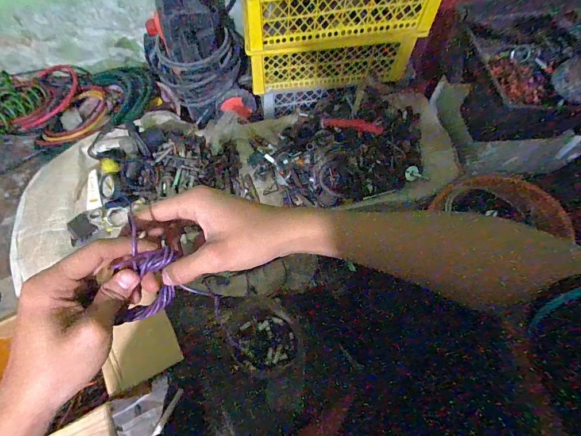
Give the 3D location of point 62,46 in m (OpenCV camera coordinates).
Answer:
(-0.738, -0.553, 0.999)

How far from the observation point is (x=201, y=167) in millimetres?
762

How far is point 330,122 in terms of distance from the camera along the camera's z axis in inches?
30.16

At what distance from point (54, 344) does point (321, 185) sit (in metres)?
0.60

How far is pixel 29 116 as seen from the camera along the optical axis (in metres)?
0.95

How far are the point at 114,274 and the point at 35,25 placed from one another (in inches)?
44.93

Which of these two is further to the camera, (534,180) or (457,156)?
(457,156)

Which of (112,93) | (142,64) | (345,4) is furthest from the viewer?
(142,64)

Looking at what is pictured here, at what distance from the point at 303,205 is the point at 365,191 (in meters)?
0.14

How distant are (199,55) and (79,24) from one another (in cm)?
49.2

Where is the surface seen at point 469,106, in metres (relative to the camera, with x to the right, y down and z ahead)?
(0.399, -0.250, 0.770)

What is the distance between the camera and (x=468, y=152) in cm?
78.1

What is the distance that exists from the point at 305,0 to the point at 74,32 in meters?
0.77

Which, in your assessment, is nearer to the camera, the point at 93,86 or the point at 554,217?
the point at 554,217

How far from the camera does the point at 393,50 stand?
871mm

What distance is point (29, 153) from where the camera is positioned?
94.0 cm

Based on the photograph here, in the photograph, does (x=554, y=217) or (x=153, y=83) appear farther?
(x=153, y=83)

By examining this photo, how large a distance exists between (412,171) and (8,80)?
129.4 centimetres

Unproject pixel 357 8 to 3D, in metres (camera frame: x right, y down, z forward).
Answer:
(0.149, -0.473, 0.754)

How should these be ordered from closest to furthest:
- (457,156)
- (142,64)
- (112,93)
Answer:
(457,156) < (112,93) < (142,64)

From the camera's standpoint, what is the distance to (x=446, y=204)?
2.410ft

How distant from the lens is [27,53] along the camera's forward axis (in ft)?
3.23

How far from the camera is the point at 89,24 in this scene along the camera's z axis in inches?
38.42
